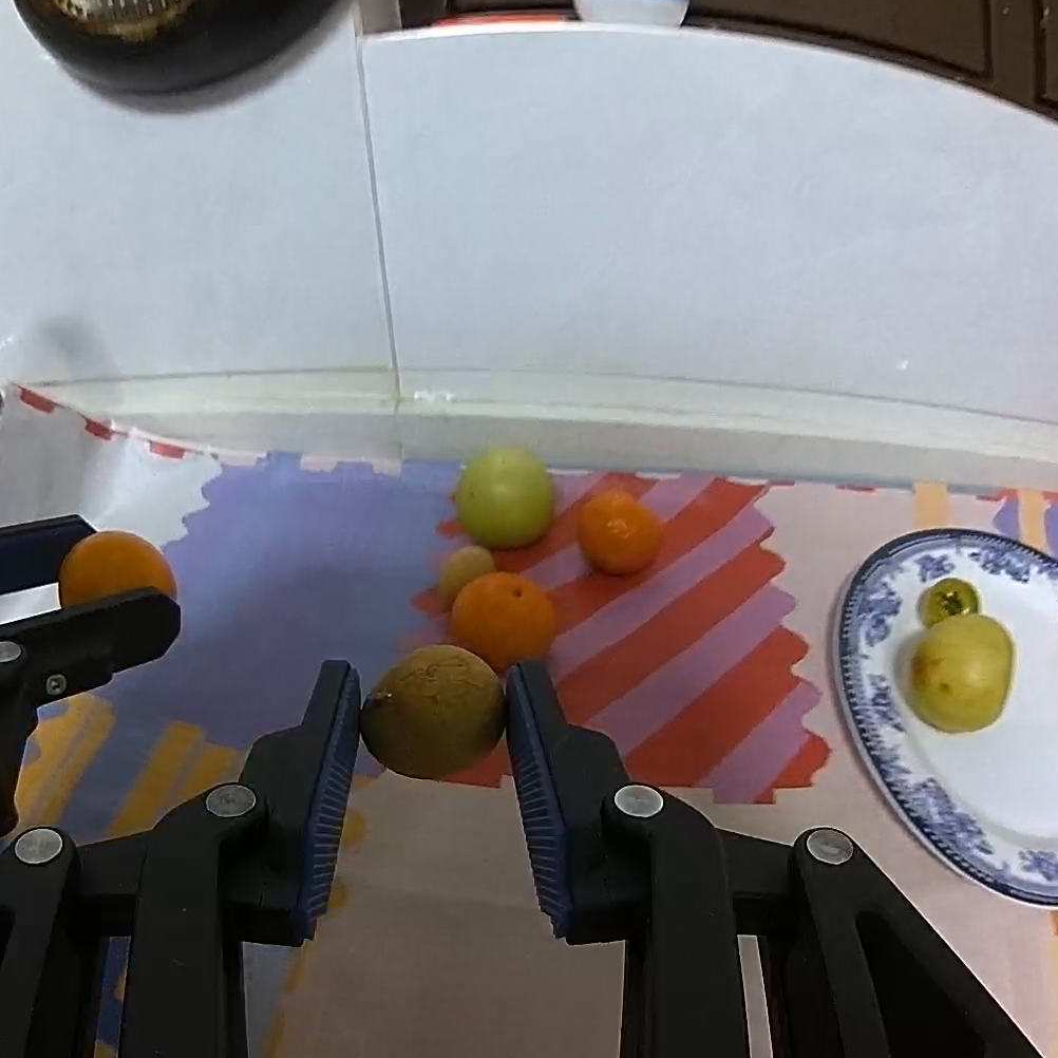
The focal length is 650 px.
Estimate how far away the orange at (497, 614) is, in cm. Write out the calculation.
Actual size ≈ 4.1 cm
Endpoints: (463, 588), (547, 651)
Size in pixels = √((547 - 463)² + (651 - 588)²) = 105 px
Distance = focal length · actual size / size in pixels = 650 · 4.1 / 105 = 25.4 cm
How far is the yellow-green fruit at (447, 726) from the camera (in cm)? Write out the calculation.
Actual size ≈ 2.3 cm
Endpoints: (390, 669), (480, 760)
Size in pixels = √((480 - 390)² + (760 - 669)²) = 128 px
Distance = focal length · actual size / size in pixels = 650 · 2.3 / 128 = 11.7 cm
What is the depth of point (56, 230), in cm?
34.0
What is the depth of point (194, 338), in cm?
37.3
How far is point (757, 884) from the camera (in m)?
0.06
